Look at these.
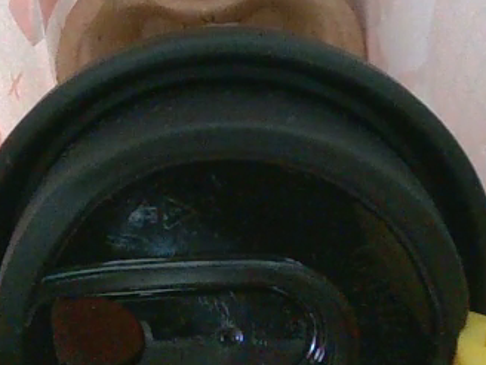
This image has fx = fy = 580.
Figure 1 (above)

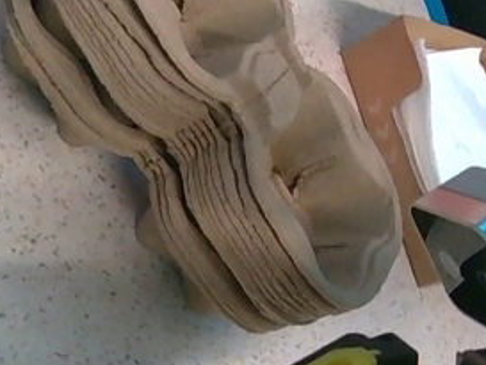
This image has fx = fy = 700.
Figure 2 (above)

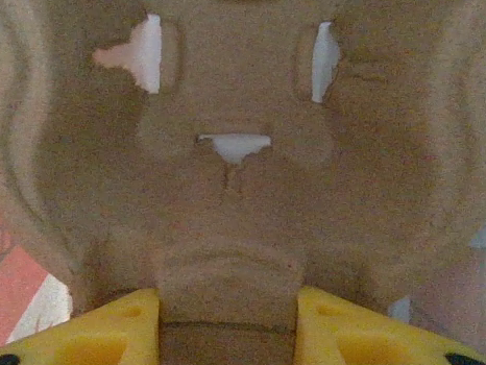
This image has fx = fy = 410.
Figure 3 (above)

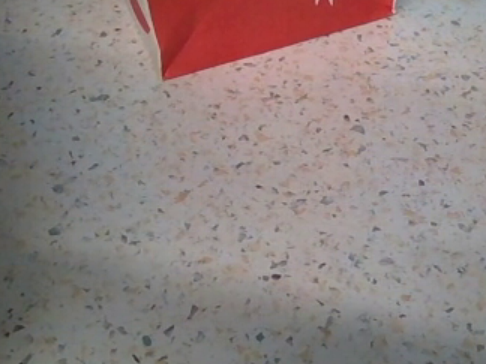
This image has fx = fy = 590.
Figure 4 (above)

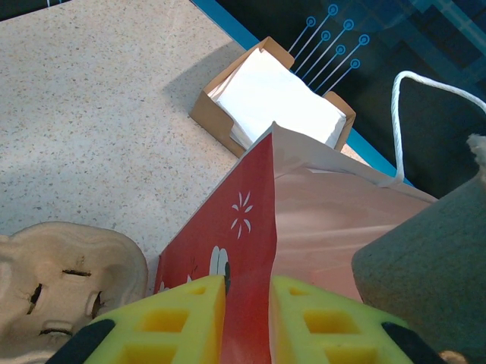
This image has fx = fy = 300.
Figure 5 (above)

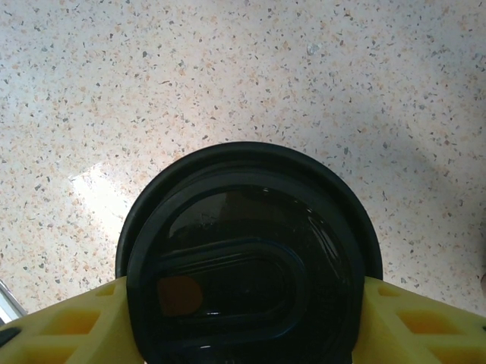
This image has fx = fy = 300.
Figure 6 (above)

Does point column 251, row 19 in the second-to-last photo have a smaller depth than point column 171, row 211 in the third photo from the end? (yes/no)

no

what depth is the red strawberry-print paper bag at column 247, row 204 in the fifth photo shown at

11.6 centimetres

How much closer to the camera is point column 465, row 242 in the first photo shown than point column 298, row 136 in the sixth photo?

11.1 centimetres

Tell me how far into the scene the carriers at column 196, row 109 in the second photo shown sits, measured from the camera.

29.3 centimetres

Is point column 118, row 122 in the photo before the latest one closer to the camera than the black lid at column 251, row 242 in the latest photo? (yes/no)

no

